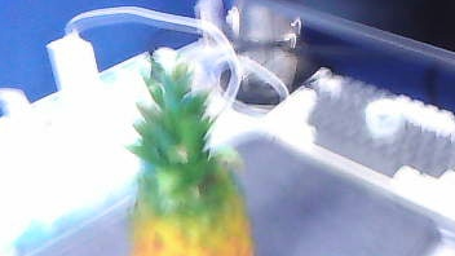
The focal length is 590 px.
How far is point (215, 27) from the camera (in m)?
0.947
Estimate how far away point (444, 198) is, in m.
0.609
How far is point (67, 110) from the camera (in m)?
0.742
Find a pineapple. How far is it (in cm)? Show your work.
Position in the image: (191, 251)
Edges: (137, 192), (238, 189)
Apparent span = √((238 - 137)² + (192 - 189)²) = 101 px
Actual span ≈ 7.9 cm
Distance = focal length · actual span / apparent span = 590 · 7.9 / 101 = 46.1 cm
